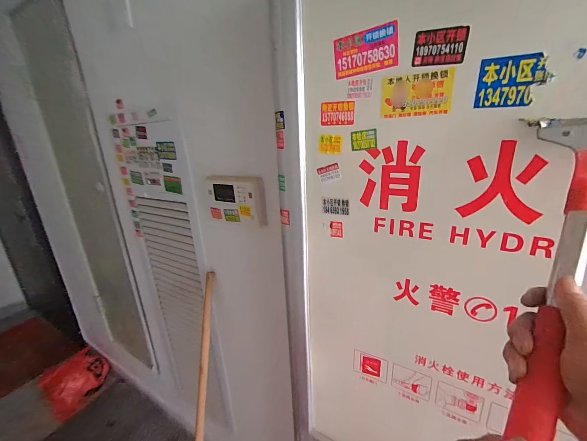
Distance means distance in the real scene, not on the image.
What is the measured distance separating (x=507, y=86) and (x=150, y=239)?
1126 millimetres

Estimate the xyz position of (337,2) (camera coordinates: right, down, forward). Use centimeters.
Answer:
(6.9, -34.0, 42.1)

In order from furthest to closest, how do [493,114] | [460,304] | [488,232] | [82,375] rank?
[82,375] → [460,304] → [488,232] → [493,114]

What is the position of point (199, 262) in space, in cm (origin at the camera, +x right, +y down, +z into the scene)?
(-31.4, 14.1, 90.4)

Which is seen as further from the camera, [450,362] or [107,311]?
[107,311]

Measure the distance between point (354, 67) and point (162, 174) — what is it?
2.332 feet

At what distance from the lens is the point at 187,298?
1223 mm

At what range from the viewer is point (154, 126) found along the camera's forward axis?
80.7cm

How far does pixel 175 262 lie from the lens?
1.146m

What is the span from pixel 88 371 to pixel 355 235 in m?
1.972

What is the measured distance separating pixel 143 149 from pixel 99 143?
0.954 feet

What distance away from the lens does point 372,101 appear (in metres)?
0.395

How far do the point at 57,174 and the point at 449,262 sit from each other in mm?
1550

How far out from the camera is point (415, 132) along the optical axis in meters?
0.380

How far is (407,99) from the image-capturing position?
373 millimetres

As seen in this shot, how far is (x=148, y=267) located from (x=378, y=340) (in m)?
0.952

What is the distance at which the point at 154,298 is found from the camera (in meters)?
1.154

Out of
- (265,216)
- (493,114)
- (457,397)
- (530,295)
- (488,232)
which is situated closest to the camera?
(530,295)

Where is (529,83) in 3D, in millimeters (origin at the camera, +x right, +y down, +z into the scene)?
(267, -155, 305)

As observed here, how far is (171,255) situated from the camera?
112.9cm

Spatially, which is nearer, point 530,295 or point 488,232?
point 530,295

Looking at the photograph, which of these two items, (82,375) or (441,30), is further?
(82,375)

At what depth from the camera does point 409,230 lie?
0.423 metres
